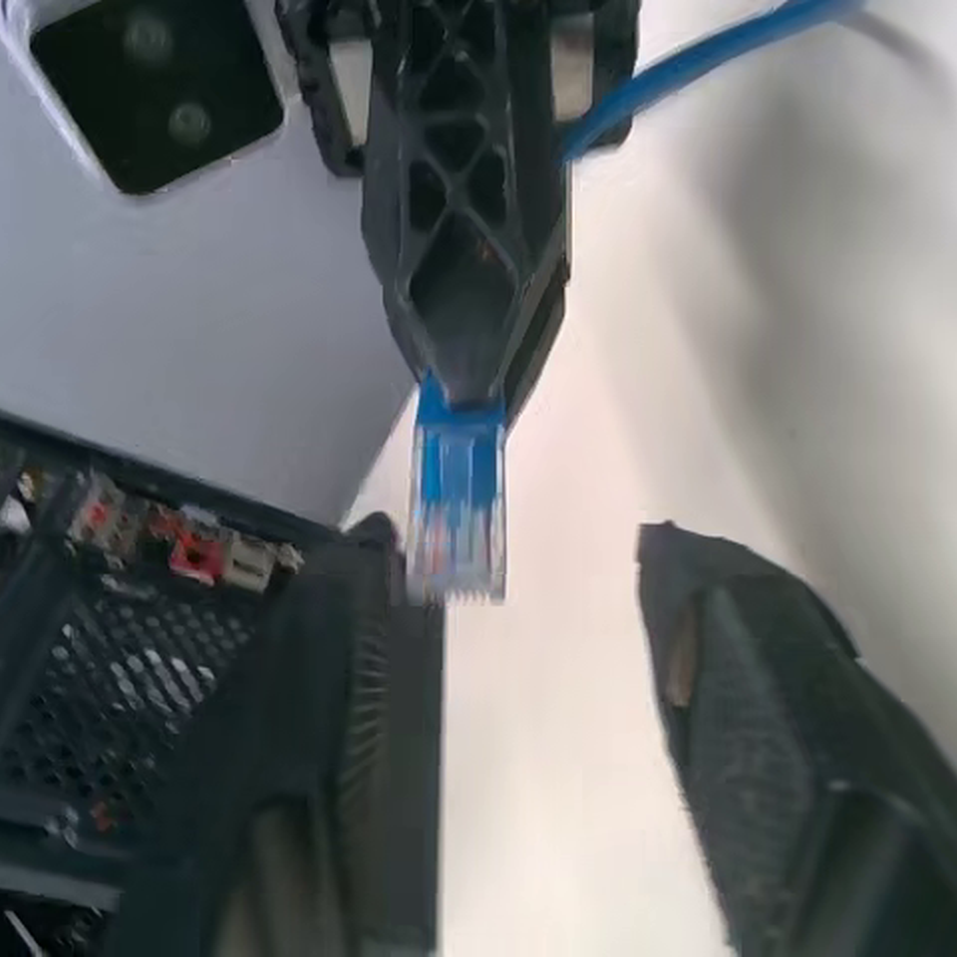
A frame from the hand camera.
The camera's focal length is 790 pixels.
**Question:** open gripper how much for the plug? Tell me briefly.
**Answer:** 1.1 cm

**Question:** If I'm looking through this camera, how far away is the plug? Tell me briefly.
**Answer:** Looks like 8.9 cm.

